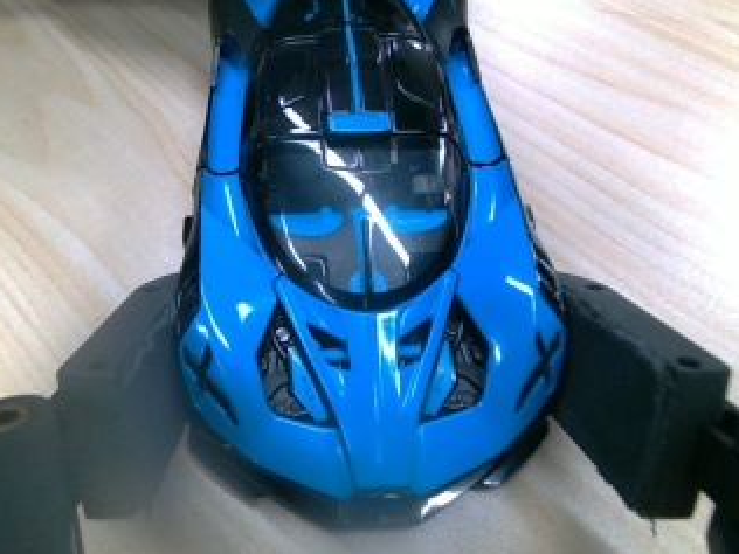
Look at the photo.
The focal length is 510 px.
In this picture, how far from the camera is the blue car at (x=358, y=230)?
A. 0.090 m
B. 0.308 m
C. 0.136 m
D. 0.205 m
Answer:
A
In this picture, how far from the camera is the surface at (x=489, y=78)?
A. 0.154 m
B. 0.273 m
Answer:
A
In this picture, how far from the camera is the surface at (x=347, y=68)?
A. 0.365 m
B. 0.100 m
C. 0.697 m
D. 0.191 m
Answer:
B
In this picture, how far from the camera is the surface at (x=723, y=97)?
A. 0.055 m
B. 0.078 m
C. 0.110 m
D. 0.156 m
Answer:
D
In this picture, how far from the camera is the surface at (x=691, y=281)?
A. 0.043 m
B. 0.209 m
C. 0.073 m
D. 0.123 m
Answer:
D
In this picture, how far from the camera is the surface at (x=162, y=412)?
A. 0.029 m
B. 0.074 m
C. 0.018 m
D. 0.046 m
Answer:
B
